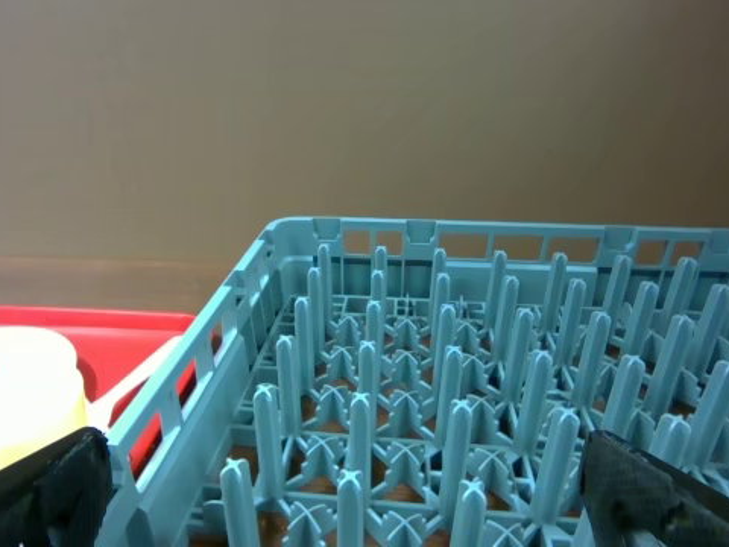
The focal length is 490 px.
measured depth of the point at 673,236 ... 19 inches.
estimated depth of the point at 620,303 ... 19 inches.
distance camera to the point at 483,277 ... 20 inches.
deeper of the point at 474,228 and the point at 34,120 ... The point at 34,120.
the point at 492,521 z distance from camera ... 11 inches.
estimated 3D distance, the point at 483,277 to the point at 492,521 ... 10 inches.
